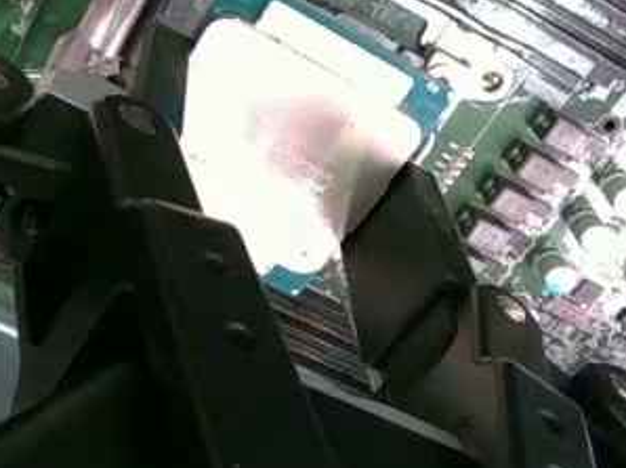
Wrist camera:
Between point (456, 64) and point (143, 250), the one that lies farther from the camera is point (456, 64).
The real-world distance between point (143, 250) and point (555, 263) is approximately 0.158m.
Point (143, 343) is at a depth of 0.083m.
